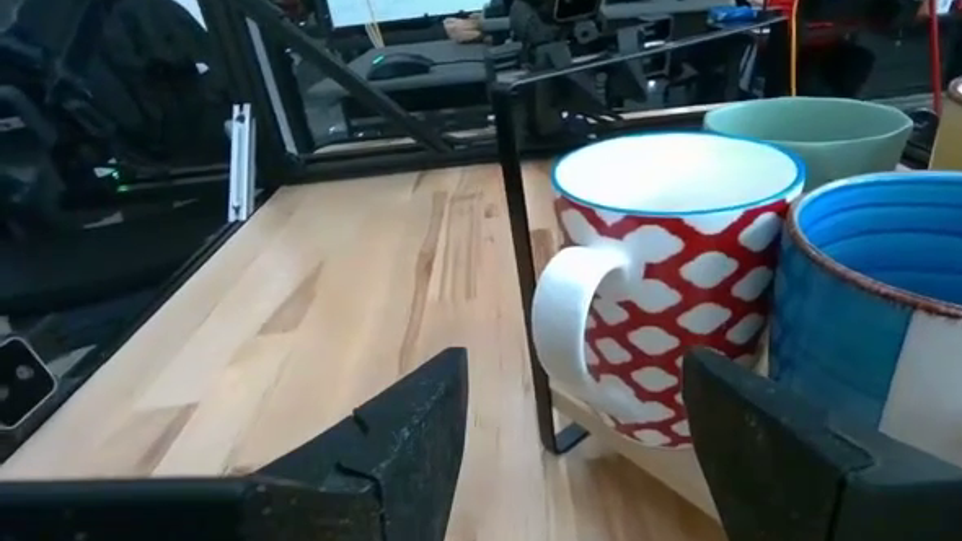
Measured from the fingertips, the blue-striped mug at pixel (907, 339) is 6.8 cm away.
